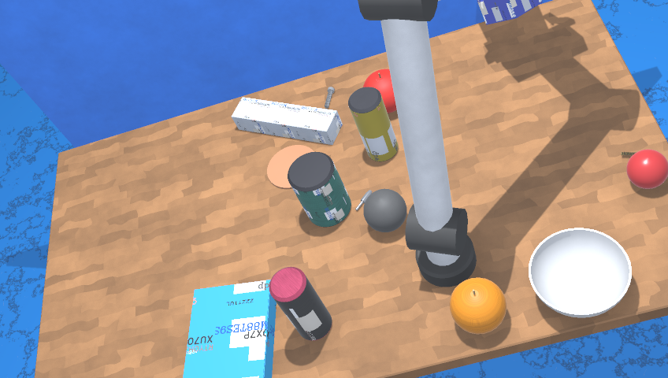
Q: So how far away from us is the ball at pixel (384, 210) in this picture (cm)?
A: It's 115.2 cm away.
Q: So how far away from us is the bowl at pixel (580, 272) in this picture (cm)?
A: It's 107.2 cm away.
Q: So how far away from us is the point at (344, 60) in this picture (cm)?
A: It's 153.1 cm away.
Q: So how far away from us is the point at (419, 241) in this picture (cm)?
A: It's 104.9 cm away.
